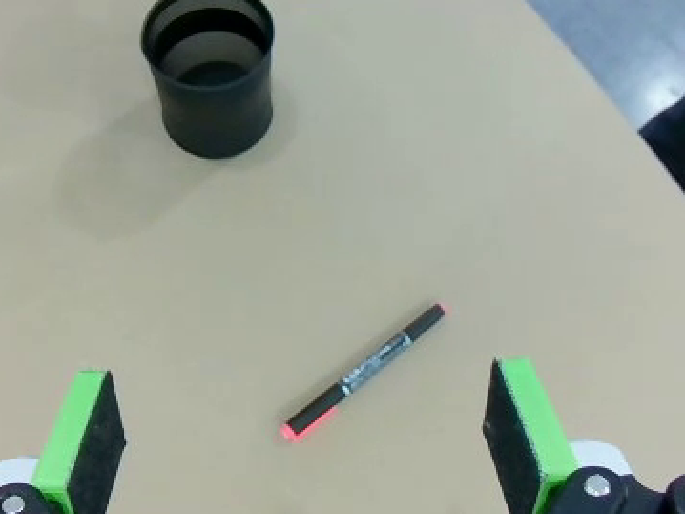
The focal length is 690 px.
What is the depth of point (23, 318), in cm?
44.2
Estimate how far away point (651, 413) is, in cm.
42.8
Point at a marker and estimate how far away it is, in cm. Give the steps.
Location: (323, 406)
Opposite edges: (285, 438), (444, 308)
Apparent size = √((444 − 285)² + (438 − 308)²) = 205 px
Real size ≈ 13.5 cm
Depth = focal length × real size ÷ apparent size = 690 × 13.5 ÷ 205 = 45.4 cm
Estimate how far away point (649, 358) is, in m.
0.442
